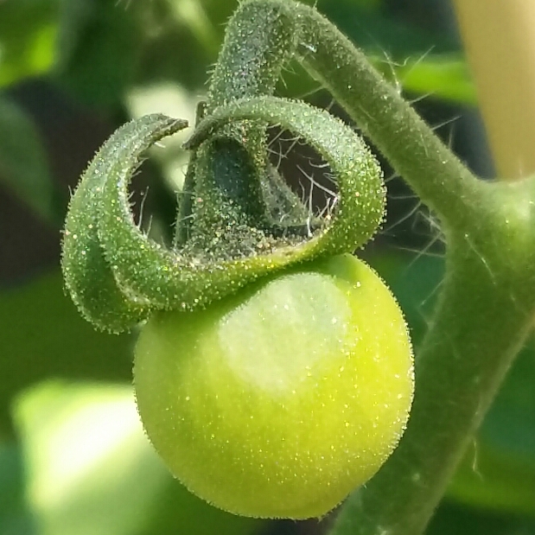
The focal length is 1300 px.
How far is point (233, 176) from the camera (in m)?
0.064
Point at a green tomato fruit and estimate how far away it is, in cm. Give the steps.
Location: (279, 390)
Opposite edges: (152, 442), (406, 338)
Size in the image = √((406 - 152)² + (442 - 338)²) = 274 px
True size ≈ 1.3 cm
Depth = focal length × true size / size in the image = 1300 × 1.3 / 274 = 6.2 cm
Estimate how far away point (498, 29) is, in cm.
7.9
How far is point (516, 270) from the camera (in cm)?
7.5
